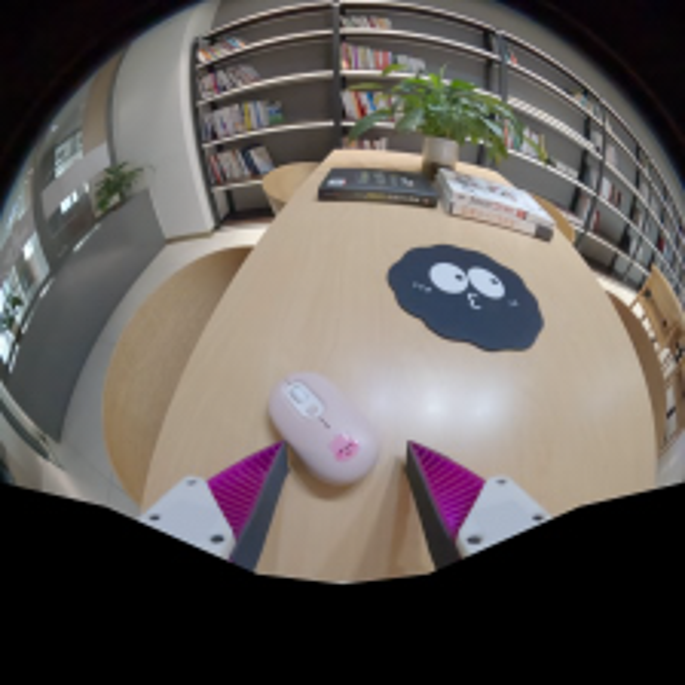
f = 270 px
Looking at the point at column 386, row 319 and the point at column 344, row 151, the camera sits closer to the point at column 386, row 319.
Looking at the point at column 331, row 123 and the point at column 145, row 197, the camera sits closer to the point at column 331, row 123.
Looking at the point at column 304, row 218 and the point at column 322, row 368, the camera sits closer to the point at column 322, row 368.
